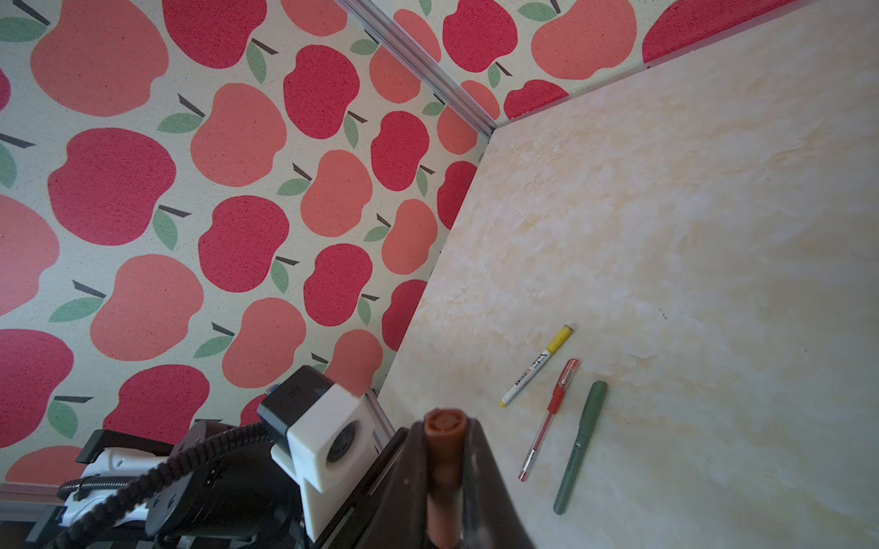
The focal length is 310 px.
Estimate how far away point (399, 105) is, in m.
0.75
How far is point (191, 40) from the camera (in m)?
0.54
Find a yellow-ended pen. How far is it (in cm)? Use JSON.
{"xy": [566, 332], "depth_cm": 40.1}
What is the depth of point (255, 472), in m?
0.20
